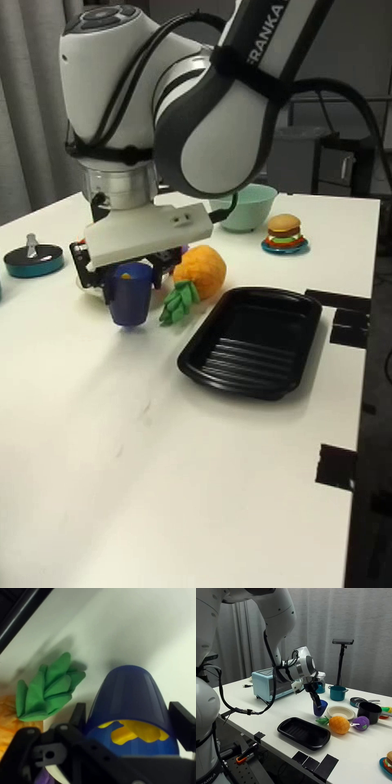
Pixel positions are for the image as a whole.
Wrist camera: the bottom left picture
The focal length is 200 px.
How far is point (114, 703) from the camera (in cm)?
14.4
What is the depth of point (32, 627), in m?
0.193
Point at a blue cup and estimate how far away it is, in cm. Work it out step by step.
Position in the image: (129, 696)
Opposite edges: (90, 710), (167, 710)
Apparent span = 167 - 90 = 77 px
Physical span: about 5.7 cm
Distance from the camera = focal length * physical span / apparent span = 200 * 5.7 / 77 = 14.8 cm
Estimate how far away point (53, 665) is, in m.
0.189
